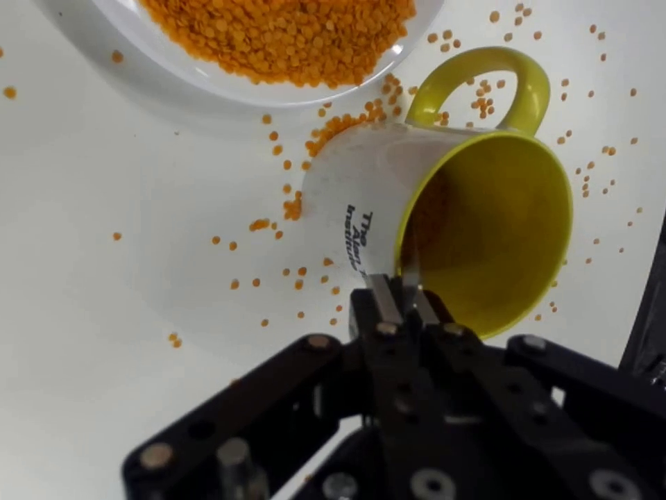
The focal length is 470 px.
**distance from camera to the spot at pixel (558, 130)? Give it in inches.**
The camera is 12.2 in from the spot at pixel (558, 130).

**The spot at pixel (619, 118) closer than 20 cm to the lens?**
no

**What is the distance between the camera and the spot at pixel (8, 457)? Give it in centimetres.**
Looks like 22.0 cm.

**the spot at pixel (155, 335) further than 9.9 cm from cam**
yes

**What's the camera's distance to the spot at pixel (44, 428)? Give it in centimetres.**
Estimated at 22.3 cm.

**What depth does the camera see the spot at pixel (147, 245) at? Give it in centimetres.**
22.0 cm.

